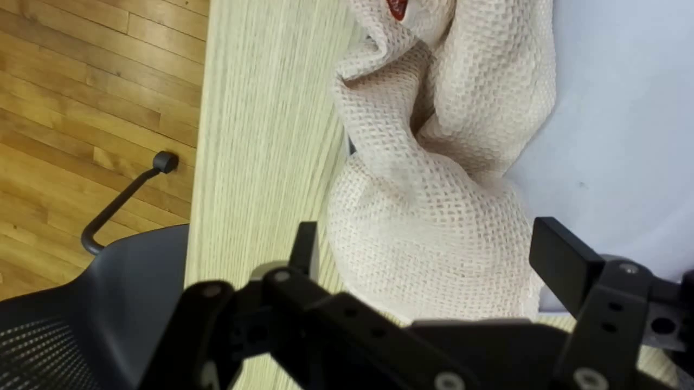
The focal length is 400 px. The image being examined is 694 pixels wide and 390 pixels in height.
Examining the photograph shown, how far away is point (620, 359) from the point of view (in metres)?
0.073

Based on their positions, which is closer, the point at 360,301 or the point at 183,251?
the point at 360,301

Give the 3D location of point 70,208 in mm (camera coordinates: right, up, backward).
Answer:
(-908, -60, -1284)

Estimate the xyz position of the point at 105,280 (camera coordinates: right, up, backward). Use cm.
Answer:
(-46.8, -17.3, -75.6)

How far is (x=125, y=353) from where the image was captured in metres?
0.818

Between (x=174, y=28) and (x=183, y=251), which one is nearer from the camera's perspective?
(x=183, y=251)

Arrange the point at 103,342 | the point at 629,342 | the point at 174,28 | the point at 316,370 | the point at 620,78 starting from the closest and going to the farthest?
the point at 629,342 < the point at 316,370 < the point at 620,78 < the point at 103,342 < the point at 174,28

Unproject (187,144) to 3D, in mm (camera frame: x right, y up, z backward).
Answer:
(-468, 131, -1134)

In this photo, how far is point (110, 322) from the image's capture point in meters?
0.790

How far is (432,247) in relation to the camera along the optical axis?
213 millimetres

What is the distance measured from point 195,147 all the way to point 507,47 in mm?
1066

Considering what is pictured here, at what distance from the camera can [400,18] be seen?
8.02 inches

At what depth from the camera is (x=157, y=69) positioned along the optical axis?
106.6cm

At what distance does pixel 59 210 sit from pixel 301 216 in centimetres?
134.1

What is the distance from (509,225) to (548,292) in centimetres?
11.4

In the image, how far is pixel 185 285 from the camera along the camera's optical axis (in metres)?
0.360

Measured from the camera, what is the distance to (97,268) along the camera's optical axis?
0.745 meters

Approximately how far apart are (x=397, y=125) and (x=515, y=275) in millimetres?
109

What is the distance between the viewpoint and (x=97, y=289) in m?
0.756

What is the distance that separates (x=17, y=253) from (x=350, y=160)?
5.437 ft

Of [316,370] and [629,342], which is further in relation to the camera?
[316,370]

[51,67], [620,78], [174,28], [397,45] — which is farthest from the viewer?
[51,67]

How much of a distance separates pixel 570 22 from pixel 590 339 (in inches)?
8.48
